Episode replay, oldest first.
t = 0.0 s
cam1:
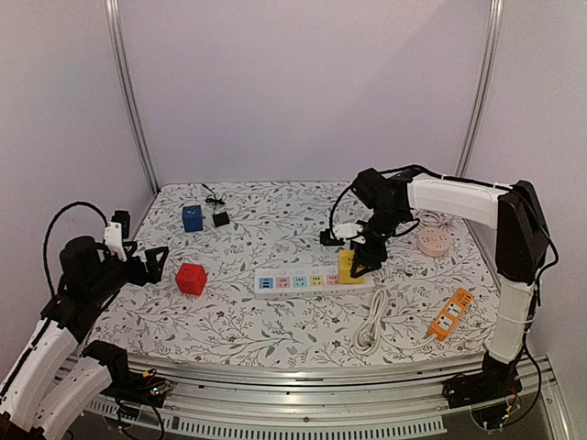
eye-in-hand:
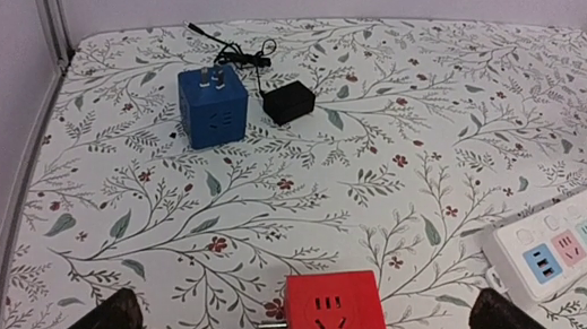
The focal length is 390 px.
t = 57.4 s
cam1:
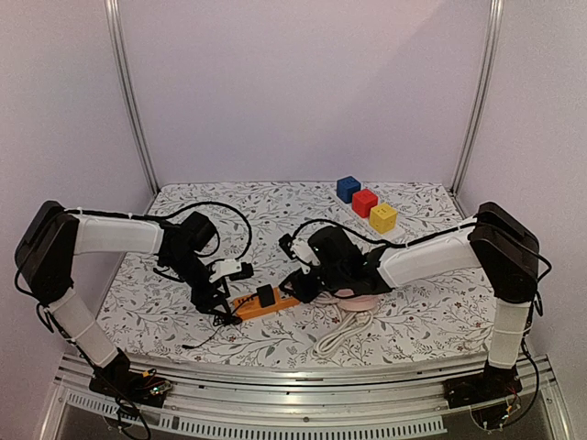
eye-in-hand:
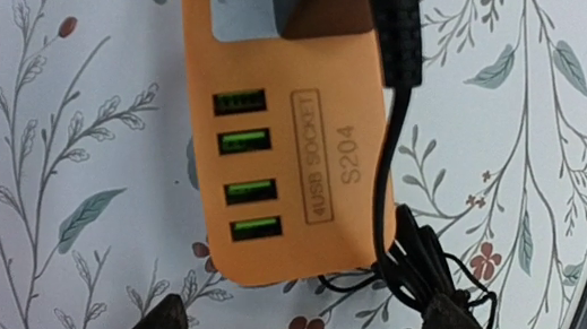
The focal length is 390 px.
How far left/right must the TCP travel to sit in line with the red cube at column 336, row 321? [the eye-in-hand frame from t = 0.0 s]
Right: 1.8 centimetres.
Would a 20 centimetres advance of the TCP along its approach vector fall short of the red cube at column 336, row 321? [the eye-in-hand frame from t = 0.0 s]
No.
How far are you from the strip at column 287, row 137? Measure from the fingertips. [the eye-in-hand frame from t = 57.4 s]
4.8 centimetres.
